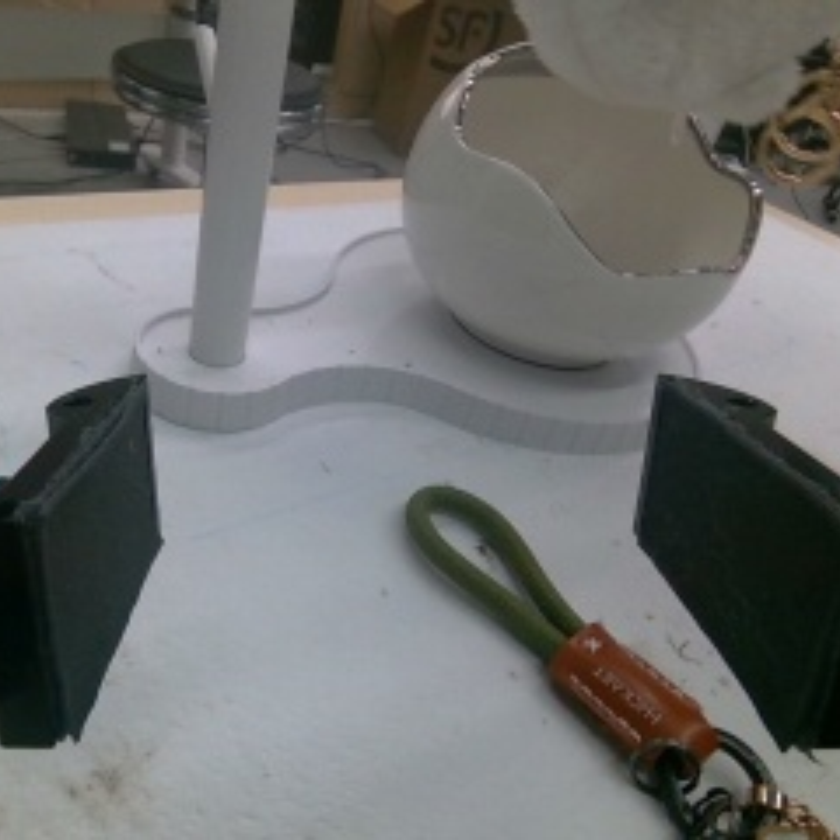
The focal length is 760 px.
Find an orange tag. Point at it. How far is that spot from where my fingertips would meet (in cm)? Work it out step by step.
Where the fingertips would meet: at (401, 463), depth ~ 11.2 cm
Orange tag: at (645, 708), depth ~ 18.2 cm
Forward = object depth - fingertip depth = 18.2 - 11.2 = 7.0 cm
Right of the fingertips ~ 6.6 cm
Down from the fingertips ~ 6.4 cm
Distance = sqrt(forward**2 + right**2 + down**2) = sqrt(7.0**2 + 6.6**2 + 6.4**2) = 11.6 cm
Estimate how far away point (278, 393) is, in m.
0.262
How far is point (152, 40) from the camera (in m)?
1.137
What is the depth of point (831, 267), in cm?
54.4
